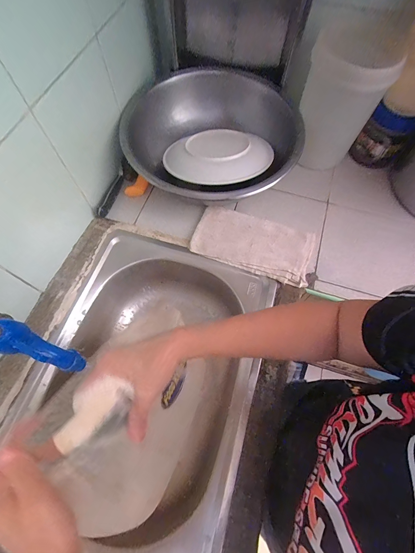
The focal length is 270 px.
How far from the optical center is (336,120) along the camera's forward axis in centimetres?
62.3

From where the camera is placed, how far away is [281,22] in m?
0.53

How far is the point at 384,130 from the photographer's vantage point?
21.88 inches

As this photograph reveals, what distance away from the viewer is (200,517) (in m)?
0.41

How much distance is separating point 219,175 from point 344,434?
0.46m

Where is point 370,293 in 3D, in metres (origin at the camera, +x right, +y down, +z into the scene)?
(0.316, 0.033, 0.515)

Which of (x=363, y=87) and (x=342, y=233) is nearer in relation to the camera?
(x=363, y=87)

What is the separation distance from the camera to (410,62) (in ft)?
1.31

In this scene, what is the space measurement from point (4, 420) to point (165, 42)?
2.614ft

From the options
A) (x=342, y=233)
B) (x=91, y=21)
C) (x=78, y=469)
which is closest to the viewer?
(x=78, y=469)

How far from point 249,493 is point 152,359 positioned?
0.889ft

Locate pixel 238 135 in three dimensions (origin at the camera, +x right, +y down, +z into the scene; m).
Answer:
(0.069, -0.316, 0.595)

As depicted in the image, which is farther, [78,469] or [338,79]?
[338,79]

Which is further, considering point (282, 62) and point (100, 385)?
point (282, 62)

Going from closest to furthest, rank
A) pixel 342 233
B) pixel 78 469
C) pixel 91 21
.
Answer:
1. pixel 78 469
2. pixel 91 21
3. pixel 342 233

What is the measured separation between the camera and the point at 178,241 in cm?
55.9

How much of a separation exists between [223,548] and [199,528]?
4.9cm

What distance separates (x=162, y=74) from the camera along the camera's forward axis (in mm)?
632

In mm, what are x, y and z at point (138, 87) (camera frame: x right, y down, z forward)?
(-151, -412, 578)

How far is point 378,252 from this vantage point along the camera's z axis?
566mm

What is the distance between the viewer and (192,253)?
1.809 feet

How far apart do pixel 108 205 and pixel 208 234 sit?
0.23m

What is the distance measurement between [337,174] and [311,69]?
22.1 centimetres
